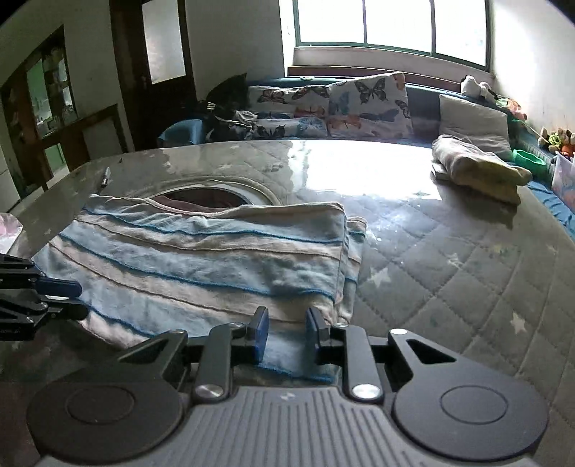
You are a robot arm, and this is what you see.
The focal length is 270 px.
(1) Estimate how far from the lens point <220, 84> is. I need it in meters. No need to be exact.
Solution: Depth: 1.7 m.
(2) Is the distance from the camera to point <106, 148> greater than the distance to point <206, 158>? True or false?
Solution: True
(3) Looking at this photo, is point <431, 100> or point <139, 133> farther from where the picture was taken?
Solution: Point <139, 133> is deeper.
(4) Could you work out the distance between point <139, 133> and point <106, 148>? I need it in meters. No need to be exact.
Solution: Somewhere around 0.5 m.
(5) How far from the camera would you say point <256, 81> is? I need it in meters. No need to be exact.
Solution: Roughly 1.7 m.
(6) Checking: how far is point <90, 120> from my camera right now? I need it in meters. No need to be exact.
Solution: It's roughly 1.9 m from the lens.
(7) How far is it from point <431, 100> over to point <90, 120>? I need it in meters. No need to be exact.
Solution: 3.0 m or so.
